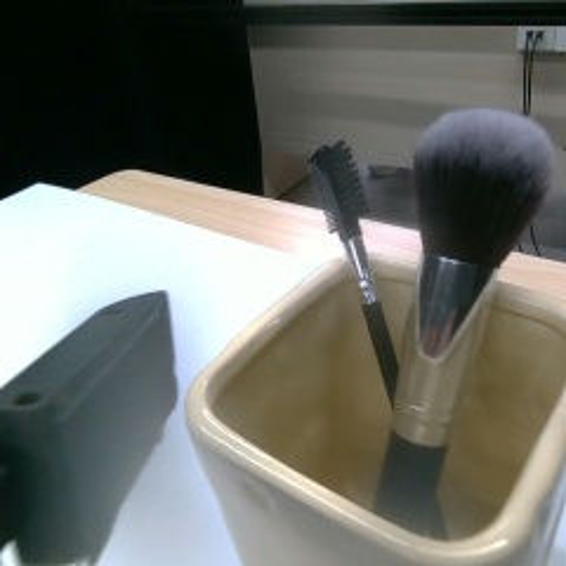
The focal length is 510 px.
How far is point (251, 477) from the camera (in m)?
0.10
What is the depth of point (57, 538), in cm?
6.1
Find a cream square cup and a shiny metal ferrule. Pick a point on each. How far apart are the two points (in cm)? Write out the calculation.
Cream square cup: pixel (288, 406), depth ≈ 15.5 cm
Shiny metal ferrule: pixel (453, 286), depth ≈ 12.9 cm
Gap across the image ≈ 5.8 cm
Depth gap = 15.5 - 12.9 = 2.6 cm
Straight-line distance = √(gap across the image² + depth gap²) = √(5.8² + 2.6²) = 6.4 cm
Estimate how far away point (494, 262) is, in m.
0.13
